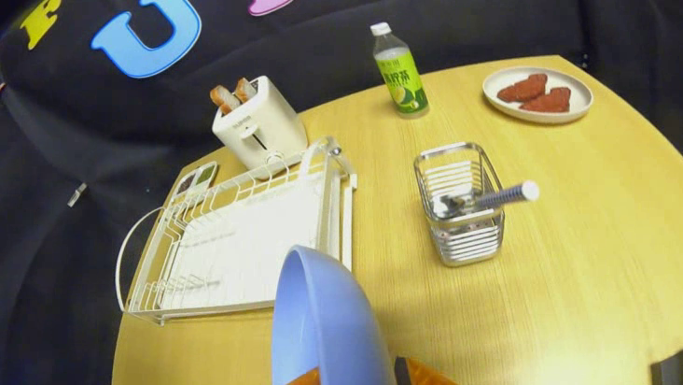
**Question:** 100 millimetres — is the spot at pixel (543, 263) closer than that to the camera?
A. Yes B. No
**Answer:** B.

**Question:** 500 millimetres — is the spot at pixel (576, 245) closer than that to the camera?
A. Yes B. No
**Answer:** A.

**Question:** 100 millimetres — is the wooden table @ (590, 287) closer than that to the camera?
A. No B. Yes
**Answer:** A.

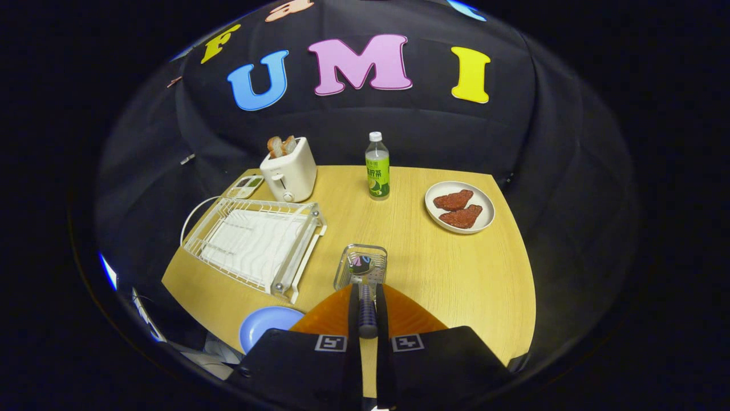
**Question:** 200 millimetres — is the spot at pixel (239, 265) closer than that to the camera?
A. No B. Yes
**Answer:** A.

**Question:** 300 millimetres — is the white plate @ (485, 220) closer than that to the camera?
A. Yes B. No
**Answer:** B.

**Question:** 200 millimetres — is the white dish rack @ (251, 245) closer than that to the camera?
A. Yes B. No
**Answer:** B.

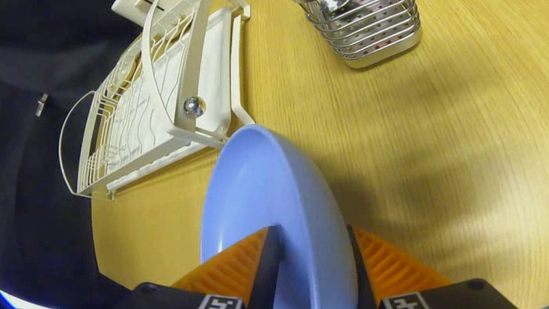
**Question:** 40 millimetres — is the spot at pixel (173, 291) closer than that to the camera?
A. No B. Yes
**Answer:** A.

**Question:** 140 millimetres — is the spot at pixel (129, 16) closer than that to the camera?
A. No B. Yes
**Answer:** A.

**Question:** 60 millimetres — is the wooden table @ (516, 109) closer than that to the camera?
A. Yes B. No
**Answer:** B.

